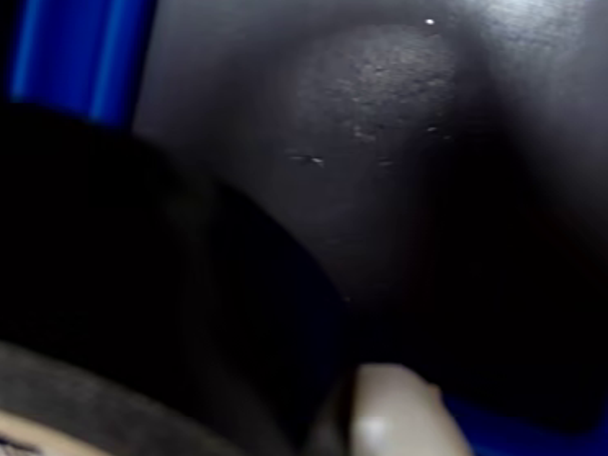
What is the depth value of the surface at column 234, row 71? -> Around 8.4 in.
Distance of the surface at column 551, row 82 from the lens? -> About 8.1 in.
distance camera the surface at column 541, row 98 -> 8.1 in from the camera.
From the surface at column 556, row 149, how far is the surface at column 476, row 22? -> Roughly 2.8 in.
